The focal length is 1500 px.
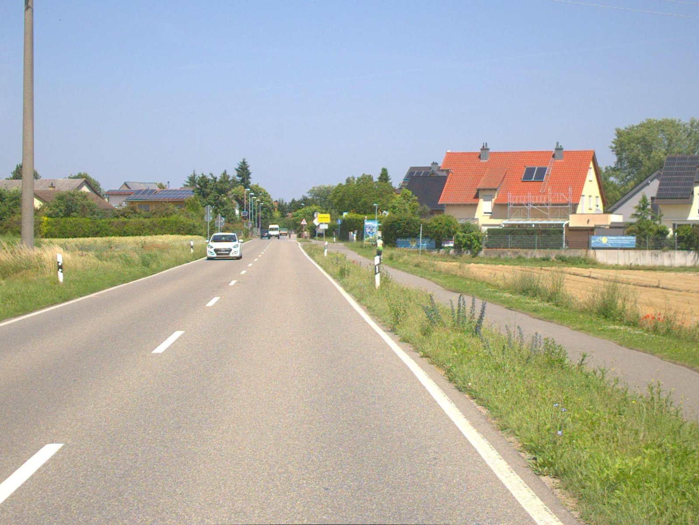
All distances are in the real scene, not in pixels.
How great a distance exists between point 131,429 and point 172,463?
5.33 ft

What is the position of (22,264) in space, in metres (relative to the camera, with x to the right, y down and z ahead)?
(-9.53, 0.04, 43.53)

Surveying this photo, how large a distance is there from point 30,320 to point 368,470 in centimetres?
1655

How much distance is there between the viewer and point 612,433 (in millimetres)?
11316

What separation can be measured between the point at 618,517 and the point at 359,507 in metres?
1.43

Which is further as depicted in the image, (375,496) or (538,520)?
(375,496)

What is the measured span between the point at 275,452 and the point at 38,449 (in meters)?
1.65

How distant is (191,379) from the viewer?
15.1 m

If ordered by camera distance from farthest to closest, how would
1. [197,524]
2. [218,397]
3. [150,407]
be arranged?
[218,397] > [150,407] > [197,524]

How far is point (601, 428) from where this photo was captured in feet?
37.9

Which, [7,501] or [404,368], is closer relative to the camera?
[7,501]

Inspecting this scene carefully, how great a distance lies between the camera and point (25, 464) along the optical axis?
9678 millimetres

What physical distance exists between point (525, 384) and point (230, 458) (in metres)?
4.94

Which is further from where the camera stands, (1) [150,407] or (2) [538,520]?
(1) [150,407]

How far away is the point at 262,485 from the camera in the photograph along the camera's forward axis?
29.7 feet

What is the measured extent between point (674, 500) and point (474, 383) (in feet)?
21.9

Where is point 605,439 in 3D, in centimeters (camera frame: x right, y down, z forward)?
(184, 126, 1078)

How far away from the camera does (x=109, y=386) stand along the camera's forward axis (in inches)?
572

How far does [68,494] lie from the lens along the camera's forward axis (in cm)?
871

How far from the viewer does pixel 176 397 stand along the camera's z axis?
1366 centimetres

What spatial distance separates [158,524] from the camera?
307 inches

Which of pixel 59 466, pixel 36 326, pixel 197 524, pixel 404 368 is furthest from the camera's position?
pixel 36 326

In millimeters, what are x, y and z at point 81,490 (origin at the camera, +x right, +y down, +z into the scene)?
(-1579, 1334, 8804)
